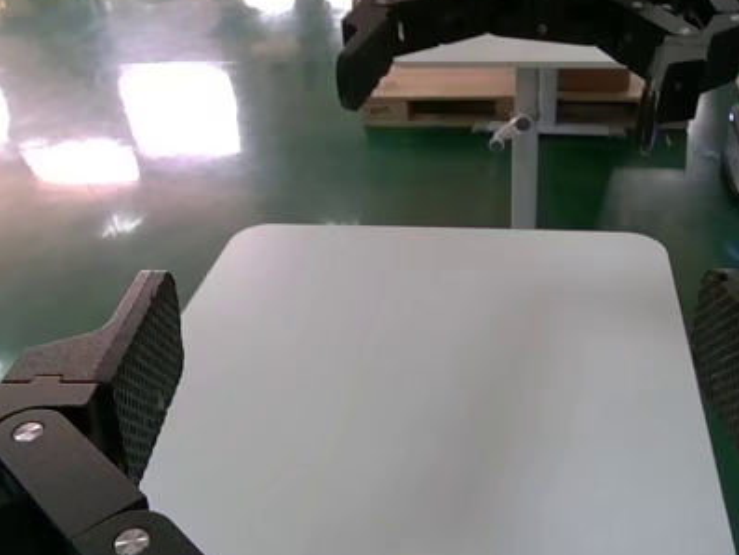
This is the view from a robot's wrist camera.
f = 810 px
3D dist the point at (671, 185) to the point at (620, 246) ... 4.4ft.
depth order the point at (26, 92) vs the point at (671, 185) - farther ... The point at (26, 92).
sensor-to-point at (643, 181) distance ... 7.3ft.
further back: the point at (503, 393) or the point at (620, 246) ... The point at (620, 246).
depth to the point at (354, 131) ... 9.2ft.
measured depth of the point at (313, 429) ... 2.5ft.
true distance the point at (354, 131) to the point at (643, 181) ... 3.4ft.
